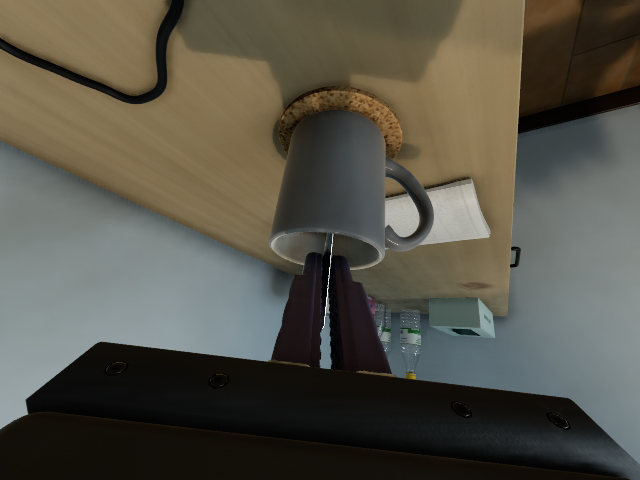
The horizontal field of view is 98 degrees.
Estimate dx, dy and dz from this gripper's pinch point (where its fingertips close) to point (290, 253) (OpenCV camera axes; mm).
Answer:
(-27, -11, 10)

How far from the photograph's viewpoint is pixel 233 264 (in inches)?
21.12

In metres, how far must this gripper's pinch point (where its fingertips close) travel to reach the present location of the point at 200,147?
0.169

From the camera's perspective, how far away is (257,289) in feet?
1.916

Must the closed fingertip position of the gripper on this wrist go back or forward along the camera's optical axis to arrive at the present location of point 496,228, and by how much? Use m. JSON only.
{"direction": "forward", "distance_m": 0.137}

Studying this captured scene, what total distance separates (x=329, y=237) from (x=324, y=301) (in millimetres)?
48

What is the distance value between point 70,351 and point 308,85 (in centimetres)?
38.7

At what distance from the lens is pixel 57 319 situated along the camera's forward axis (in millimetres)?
314

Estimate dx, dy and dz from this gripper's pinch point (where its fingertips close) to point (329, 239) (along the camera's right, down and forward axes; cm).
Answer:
(0.3, -2.2, -0.4)

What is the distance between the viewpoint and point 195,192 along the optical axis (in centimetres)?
34.6

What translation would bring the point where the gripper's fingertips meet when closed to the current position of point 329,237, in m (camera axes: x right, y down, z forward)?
(0.003, -0.024, -0.004)

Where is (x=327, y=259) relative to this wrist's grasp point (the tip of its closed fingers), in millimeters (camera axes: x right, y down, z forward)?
(1, -7, -3)

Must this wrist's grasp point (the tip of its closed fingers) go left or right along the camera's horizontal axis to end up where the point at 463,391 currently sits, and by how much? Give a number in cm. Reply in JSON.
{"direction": "right", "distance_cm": 3.4}

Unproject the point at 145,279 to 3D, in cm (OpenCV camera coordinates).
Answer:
(-24.9, 5.6, 39.8)

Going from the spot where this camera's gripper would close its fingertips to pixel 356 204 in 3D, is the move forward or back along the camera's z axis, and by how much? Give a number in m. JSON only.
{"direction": "back", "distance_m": 0.041}

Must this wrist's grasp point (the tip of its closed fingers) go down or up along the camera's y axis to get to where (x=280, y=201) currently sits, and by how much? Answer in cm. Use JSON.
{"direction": "up", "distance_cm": 4.7}

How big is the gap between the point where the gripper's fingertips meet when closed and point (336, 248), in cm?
3.0

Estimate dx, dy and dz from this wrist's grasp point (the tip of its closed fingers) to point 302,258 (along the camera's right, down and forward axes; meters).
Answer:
(-0.018, -0.007, 0.017)

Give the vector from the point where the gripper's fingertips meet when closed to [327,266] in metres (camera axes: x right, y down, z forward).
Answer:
(0.001, -0.002, -0.003)
